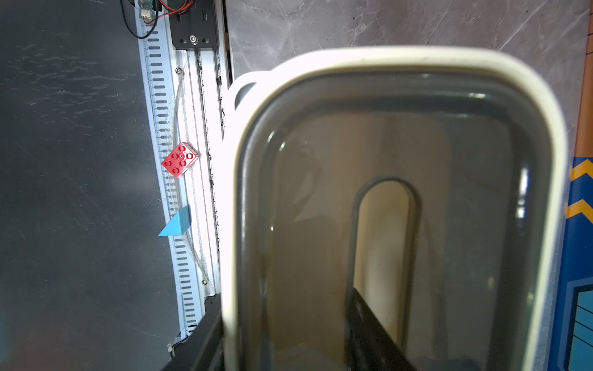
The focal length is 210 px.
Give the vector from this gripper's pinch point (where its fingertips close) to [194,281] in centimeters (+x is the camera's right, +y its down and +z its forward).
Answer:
(-18.1, 12.5, 29.7)

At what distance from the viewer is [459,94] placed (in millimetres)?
66

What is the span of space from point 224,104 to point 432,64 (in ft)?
1.149

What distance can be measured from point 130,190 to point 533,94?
1.505 feet

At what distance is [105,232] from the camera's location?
36.2cm

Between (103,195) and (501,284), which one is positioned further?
(103,195)

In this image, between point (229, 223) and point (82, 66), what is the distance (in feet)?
1.446

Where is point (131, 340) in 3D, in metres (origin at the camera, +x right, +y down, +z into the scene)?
(-0.300, 0.281, 0.393)

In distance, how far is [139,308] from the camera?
1.270 feet

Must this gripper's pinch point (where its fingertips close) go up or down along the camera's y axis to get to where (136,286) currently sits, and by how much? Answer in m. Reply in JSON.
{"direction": "down", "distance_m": 0.129}

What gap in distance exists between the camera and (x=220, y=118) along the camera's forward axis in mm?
362

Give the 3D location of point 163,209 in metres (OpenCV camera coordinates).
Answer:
(-0.224, 0.046, 0.368)

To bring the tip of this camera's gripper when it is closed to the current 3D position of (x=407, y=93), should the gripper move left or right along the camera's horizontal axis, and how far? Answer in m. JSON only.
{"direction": "right", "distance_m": 0.036}

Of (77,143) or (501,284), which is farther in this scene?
(77,143)

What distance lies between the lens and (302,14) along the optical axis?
35.4cm

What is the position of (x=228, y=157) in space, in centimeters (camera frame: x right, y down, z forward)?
(-1.9, -0.7, 6.5)

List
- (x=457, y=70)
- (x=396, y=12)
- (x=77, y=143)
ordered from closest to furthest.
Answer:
(x=457, y=70) < (x=77, y=143) < (x=396, y=12)

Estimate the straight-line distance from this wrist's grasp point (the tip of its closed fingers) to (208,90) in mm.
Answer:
351

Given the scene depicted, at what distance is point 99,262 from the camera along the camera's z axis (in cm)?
36.8

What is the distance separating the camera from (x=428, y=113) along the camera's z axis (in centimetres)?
6.9

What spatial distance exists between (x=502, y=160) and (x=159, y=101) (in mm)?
415

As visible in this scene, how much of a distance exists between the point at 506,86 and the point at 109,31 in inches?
18.67

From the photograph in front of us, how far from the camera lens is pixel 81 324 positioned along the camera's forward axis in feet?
1.244

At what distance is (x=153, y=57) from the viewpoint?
33.5 centimetres

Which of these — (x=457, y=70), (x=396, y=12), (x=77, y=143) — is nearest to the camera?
(x=457, y=70)

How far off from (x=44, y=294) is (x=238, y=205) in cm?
54.2

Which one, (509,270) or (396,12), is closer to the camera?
(509,270)
